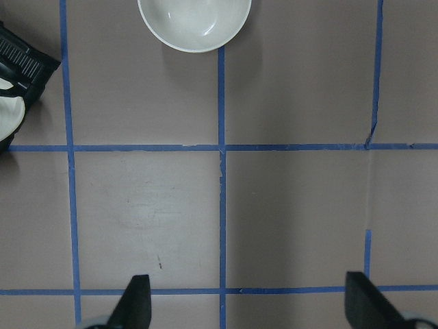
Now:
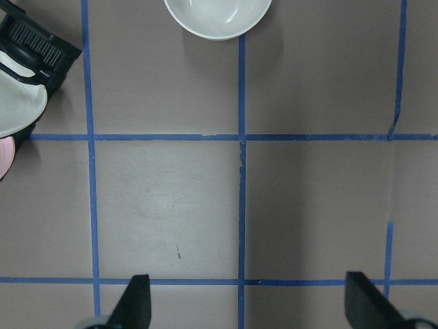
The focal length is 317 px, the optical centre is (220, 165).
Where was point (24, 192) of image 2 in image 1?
[3, 204]
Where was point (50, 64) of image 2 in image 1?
[29, 76]
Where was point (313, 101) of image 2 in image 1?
[292, 111]
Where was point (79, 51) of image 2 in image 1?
[58, 62]
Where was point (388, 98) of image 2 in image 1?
[365, 108]
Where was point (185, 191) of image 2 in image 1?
[165, 201]
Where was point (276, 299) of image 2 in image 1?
[257, 308]
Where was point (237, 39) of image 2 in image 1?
[216, 51]
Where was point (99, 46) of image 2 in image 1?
[78, 57]
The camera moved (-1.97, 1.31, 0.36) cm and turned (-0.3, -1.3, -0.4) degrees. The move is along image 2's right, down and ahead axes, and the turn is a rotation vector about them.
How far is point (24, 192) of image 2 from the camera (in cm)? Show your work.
Same point in image 1: (3, 204)
Lens distortion: small
Without the rotation = (3, 204) rotated by (0.3, 1.3, 0.4) degrees = (13, 200)
Disparity in x = 13 - 24 = -11 px
Pixels from centre = 13 - 220 = -207 px
Depth = (focal length × move right - pixels from centre × move ahead) / disparity = (317 × (-1.97) - (-207) × 0.36) / (-11) = (-624.49 - (-74.52)) / (-11) = -549.97 / (-11) = 50.0 cm
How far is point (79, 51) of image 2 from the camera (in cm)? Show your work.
Same point in image 1: (58, 62)
Lens distortion: small
Without the rotation = (58, 62) rotated by (0.3, 1.3, 0.4) degrees = (67, 60)
Disparity in x = 67 - 79 = -12 px
Pixels from centre = 67 - 220 = -153 px
Depth = (focal length × move right - pixels from centre × move ahead) / disparity = (317 × (-1.97) - (-153) × 0.36) / (-12) = (-624.49 - (-55.08)) / (-12) = -569.41 / (-12) = 47.5 cm
